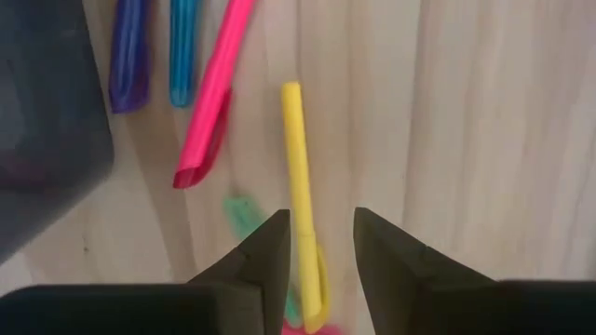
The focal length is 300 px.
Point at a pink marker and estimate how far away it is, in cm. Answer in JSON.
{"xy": [211, 106], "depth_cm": 13.8}
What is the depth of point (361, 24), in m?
0.14
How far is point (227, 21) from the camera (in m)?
0.13
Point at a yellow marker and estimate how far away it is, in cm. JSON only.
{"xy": [311, 261], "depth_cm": 16.1}
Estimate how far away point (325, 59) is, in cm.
14.6
